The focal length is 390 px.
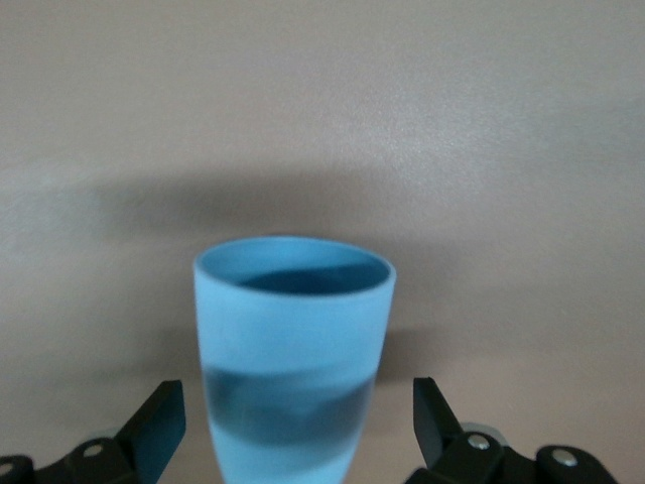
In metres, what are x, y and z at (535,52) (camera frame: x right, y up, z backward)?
(0.090, 0.081, -0.165)

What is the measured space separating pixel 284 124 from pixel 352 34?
0.047 m

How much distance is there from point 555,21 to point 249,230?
0.523ft

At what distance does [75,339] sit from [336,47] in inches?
7.29

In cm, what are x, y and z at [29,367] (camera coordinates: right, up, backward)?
(-14.8, -6.2, -19.4)

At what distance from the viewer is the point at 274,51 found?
0.166 meters

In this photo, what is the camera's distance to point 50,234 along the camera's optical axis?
18.2cm

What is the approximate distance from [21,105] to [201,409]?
16.5cm

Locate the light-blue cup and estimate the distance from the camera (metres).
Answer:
(292, 314), 0.124 metres

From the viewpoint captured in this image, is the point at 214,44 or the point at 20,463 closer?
the point at 20,463

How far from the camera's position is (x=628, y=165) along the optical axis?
0.172 meters

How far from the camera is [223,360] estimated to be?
0.135 metres

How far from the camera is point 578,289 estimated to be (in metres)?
0.182

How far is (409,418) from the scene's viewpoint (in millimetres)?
195

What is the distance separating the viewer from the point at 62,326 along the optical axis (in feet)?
0.624

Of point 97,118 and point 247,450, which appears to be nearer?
point 247,450

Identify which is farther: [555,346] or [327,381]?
[555,346]

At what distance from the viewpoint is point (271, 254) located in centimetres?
17.7
